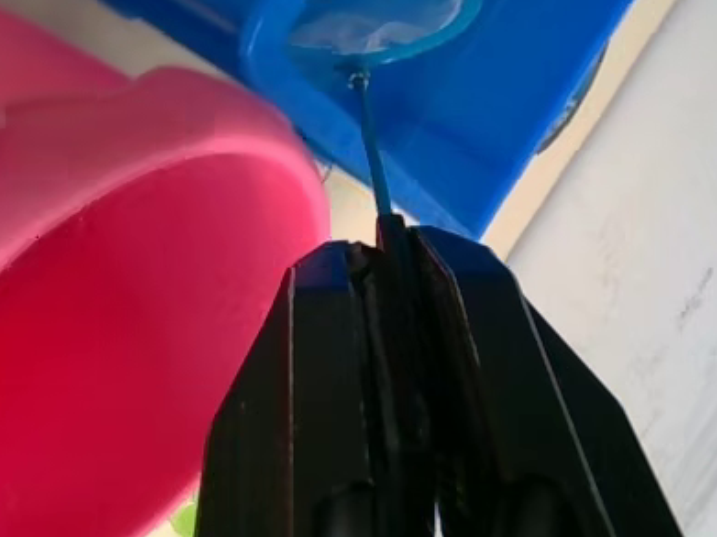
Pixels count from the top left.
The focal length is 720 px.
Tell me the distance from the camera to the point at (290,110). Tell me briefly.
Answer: About 145 mm from the camera.
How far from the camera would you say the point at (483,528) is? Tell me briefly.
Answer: Around 63 mm.
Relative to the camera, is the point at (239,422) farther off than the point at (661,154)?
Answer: No
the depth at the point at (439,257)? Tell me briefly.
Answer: That's 78 mm.
